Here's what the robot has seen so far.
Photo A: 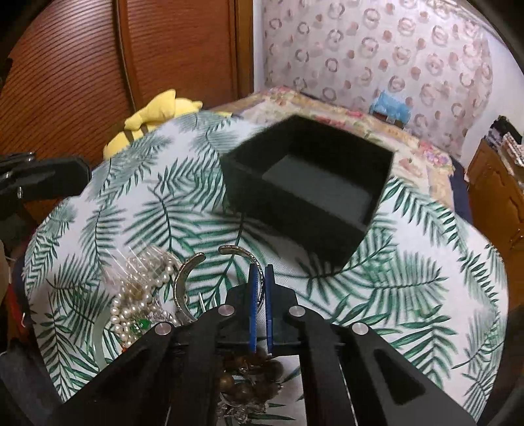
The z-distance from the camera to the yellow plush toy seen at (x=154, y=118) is twenty-two inches.
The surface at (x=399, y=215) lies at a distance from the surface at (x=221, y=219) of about eight inches.
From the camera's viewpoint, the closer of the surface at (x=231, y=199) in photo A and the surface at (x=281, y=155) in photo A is the surface at (x=231, y=199) in photo A.
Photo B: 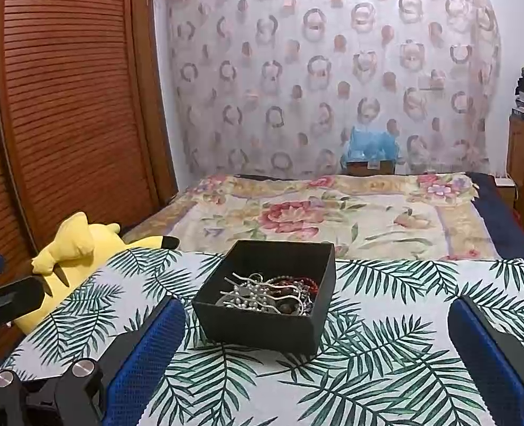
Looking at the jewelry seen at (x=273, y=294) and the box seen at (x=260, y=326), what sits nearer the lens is the box.
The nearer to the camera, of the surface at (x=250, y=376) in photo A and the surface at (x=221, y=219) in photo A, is the surface at (x=250, y=376) in photo A.
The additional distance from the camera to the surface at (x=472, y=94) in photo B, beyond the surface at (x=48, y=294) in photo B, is forty-one inches.
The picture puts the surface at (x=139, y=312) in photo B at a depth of sixteen inches.
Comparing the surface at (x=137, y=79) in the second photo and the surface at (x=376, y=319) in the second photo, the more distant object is the surface at (x=137, y=79) in the second photo.
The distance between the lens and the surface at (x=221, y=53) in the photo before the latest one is thirty-five inches.
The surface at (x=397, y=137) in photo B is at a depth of seventy-nine inches.
